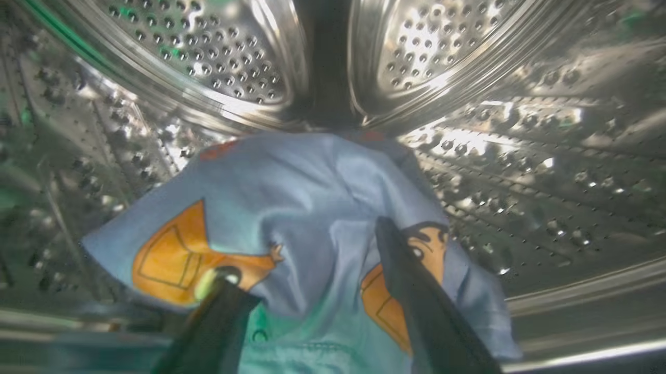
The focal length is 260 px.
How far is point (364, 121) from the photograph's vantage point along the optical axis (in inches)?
10.67
